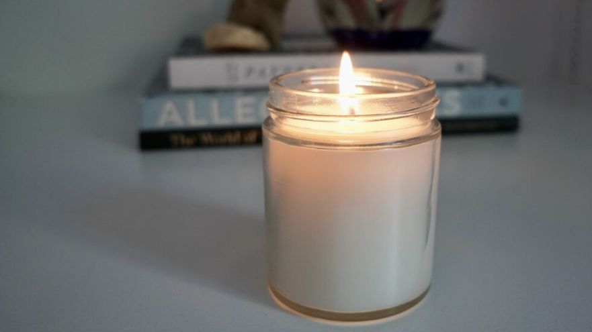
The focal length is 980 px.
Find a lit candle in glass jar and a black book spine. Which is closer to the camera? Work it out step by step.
Lit candle in glass jar: at (351, 190), depth ≈ 39.4 cm
Black book spine: at (257, 133), depth ≈ 62.0 cm
Depths: 39.4 < 62.0
Closer to the camera: lit candle in glass jar
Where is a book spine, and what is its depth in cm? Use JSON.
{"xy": [255, 106], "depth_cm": 61.4}
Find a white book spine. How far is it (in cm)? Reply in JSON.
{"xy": [288, 63], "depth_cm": 63.0}
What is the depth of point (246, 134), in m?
0.62
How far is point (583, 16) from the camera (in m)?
0.77
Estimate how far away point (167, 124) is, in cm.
60.6
